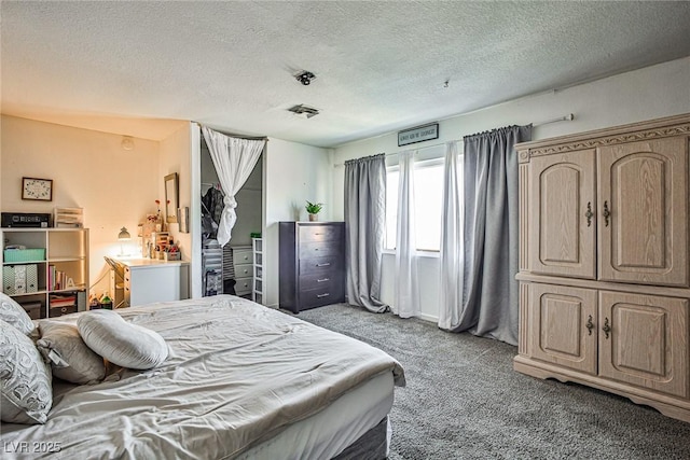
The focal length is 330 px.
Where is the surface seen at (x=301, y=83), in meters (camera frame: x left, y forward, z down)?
(0.38, 2.91, -1.28)

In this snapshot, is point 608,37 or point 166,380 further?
point 608,37

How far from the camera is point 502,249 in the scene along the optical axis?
3.45 m

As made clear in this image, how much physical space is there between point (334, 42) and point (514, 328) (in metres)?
3.04

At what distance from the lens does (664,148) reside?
214 centimetres

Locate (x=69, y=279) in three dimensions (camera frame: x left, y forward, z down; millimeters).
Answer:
(3231, 3893, 582)

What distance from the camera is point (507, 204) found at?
341 centimetres

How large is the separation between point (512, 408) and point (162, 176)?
501 centimetres

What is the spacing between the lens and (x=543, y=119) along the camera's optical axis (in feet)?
10.5

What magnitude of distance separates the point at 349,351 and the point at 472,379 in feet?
4.83

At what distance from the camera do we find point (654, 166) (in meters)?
2.17

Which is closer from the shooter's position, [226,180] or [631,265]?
[631,265]

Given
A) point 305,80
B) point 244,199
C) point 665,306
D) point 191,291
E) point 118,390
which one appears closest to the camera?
point 118,390

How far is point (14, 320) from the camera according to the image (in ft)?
5.17

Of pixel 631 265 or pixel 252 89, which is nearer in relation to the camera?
pixel 631 265

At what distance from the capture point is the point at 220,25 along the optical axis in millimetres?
2064

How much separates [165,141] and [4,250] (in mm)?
2195

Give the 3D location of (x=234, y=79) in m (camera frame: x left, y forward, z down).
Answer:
(0.94, 2.83, -1.29)

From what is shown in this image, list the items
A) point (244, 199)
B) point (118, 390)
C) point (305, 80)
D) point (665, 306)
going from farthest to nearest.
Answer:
point (244, 199) → point (305, 80) → point (665, 306) → point (118, 390)

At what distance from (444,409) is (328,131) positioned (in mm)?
3555

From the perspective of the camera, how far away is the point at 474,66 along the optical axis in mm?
2629

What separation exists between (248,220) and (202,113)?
2470 millimetres

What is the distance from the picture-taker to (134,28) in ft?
6.83
